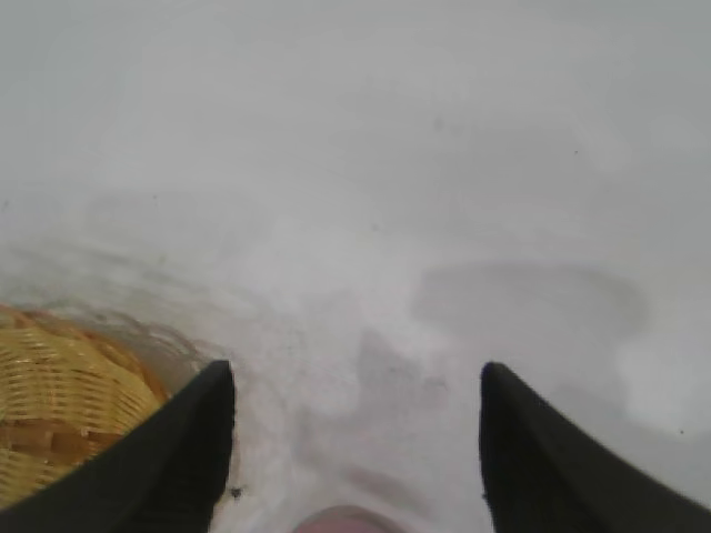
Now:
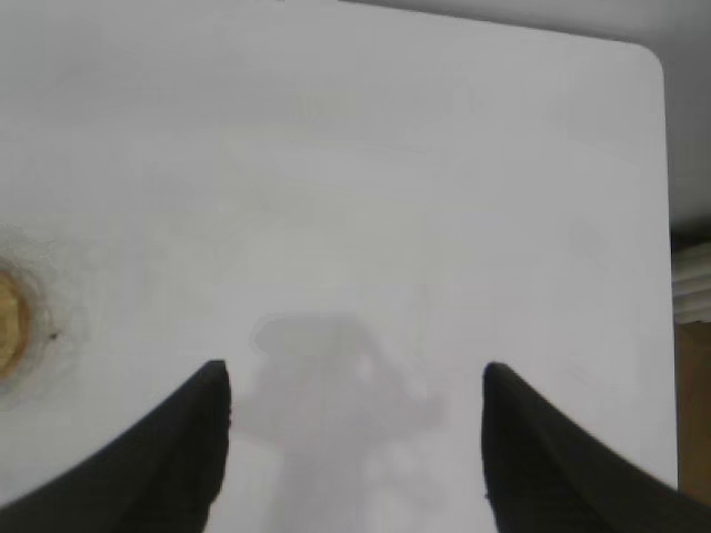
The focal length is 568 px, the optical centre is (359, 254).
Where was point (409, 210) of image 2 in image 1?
out of view
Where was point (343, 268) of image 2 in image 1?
out of view
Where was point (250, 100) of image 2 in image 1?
[613, 124]
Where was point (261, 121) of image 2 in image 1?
[632, 167]
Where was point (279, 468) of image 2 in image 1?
out of view
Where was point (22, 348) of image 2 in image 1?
hidden
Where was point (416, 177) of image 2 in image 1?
out of view
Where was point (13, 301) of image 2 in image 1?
hidden
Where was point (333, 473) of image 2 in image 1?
out of view
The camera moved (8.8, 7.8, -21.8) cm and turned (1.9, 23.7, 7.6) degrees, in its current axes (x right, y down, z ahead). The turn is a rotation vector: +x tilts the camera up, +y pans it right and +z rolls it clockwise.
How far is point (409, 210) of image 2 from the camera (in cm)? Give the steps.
Match in image 1: out of view, so can't triangulate
Depth by eye ≈ 49.2 cm
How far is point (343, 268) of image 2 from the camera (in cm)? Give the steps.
Match in image 1: out of view, so can't triangulate
Depth by eye ≈ 47.6 cm
